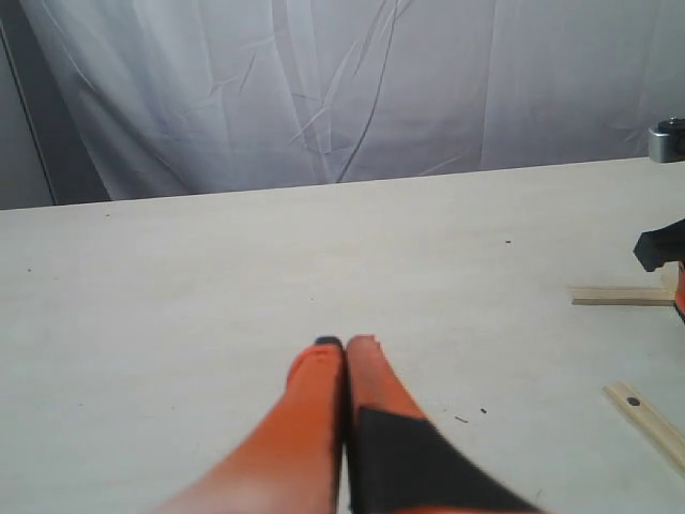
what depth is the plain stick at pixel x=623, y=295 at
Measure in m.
About 0.458 m

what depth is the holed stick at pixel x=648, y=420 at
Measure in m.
About 0.342 m

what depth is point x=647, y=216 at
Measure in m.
About 0.598 m

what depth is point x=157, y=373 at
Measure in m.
About 0.395 m

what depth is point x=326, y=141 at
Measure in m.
About 0.841 m

